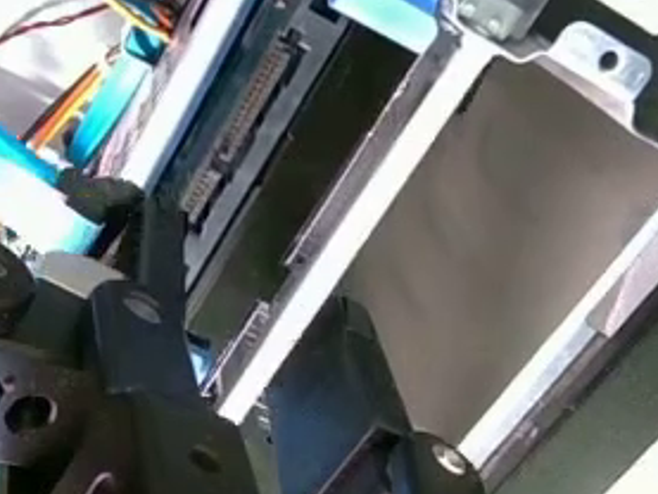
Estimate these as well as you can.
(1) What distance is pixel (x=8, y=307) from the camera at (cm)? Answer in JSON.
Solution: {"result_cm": 10.1}
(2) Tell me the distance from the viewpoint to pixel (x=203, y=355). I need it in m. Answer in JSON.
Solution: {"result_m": 0.178}
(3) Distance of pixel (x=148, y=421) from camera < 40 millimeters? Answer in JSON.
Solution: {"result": false}
